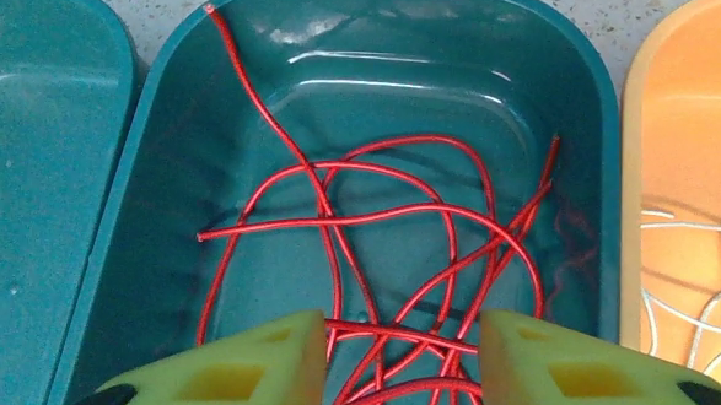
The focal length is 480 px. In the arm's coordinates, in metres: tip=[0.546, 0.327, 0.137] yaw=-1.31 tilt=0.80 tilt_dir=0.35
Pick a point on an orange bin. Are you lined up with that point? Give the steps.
Orange bin: pixel (705, 88)
Going straight down, the gripper lands at: (424, 328)
Offset right in the picture ≈ 0.121 m
Offset up in the picture ≈ 0.094 m
Picture right, in the arm's axes = (cos(yaw), sin(yaw)) = (cos(-1.31), sin(-1.31)) = (0.258, -0.966)
Picture up, in the arm's axes = (-sin(yaw), cos(yaw)) = (0.966, 0.258)
Move = offset right * picture right + offset up * picture up = 0.121 * (0.258, -0.966) + 0.094 * (0.966, 0.258) = (0.122, -0.093) m
Target = tip + move = (0.546, 0.327) + (0.122, -0.093) = (0.668, 0.234) m
Distance to move = sqrt(0.122^2 + (-0.093)^2) = 0.153 m
Lined up (within 0.02 m)? 0.153 >= 0.02, so no
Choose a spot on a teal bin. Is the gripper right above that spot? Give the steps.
Teal bin: pixel (356, 59)
Going straight down, the gripper lands at: (424, 328)
Offset right in the picture ≈ -0.026 m
Offset up in the picture ≈ 0.115 m
Picture right, in the arm's axes = (cos(yaw), sin(yaw)) = (cos(-1.31), sin(-1.31)) = (0.258, -0.966)
Picture up, in the arm's axes = (-sin(yaw), cos(yaw)) = (0.966, 0.258)
Move = offset right * picture right + offset up * picture up = -0.026 * (0.258, -0.966) + 0.115 * (0.966, 0.258) = (0.104, 0.055) m
Target = tip + move = (0.546, 0.327) + (0.104, 0.055) = (0.650, 0.382) m
Distance to move = sqrt(0.104^2 + 0.055^2) = 0.118 m
Lined up (within 0.02 m)? 0.118 >= 0.02, so no
